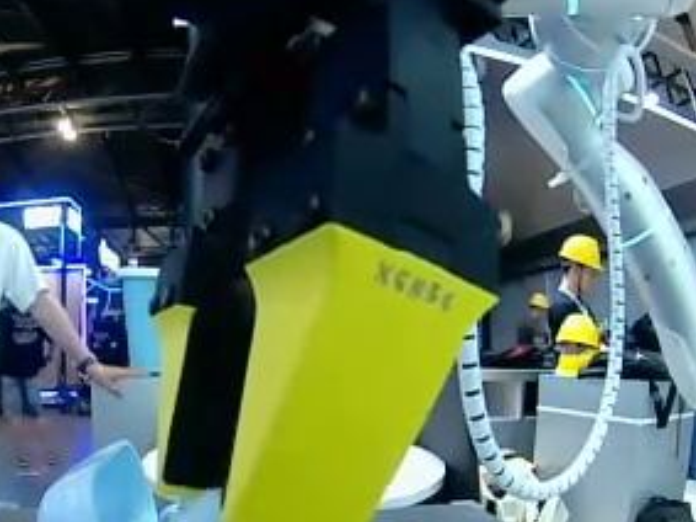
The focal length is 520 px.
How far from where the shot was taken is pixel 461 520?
0.595 m

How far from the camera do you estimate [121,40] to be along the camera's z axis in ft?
16.625

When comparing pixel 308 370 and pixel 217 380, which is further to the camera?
pixel 217 380

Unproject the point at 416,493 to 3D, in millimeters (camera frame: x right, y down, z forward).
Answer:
(134, 390, 833)

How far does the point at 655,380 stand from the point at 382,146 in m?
2.108

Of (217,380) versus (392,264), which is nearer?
(392,264)

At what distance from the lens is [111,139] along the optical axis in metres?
5.711

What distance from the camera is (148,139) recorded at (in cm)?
583.1

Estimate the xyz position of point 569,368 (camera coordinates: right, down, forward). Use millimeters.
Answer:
(973, 396, 2067)

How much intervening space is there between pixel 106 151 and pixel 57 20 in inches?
70.15

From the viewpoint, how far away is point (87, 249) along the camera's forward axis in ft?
17.282

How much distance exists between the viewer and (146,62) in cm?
527.7

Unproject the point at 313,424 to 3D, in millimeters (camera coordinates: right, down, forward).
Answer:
(-4, 19, 59)

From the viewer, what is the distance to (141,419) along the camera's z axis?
1224 millimetres

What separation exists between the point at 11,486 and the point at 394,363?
3100 millimetres

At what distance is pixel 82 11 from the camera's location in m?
4.407

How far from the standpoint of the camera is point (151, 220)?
19.144 feet

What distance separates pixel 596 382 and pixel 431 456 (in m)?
1.125

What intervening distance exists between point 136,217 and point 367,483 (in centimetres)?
619.6
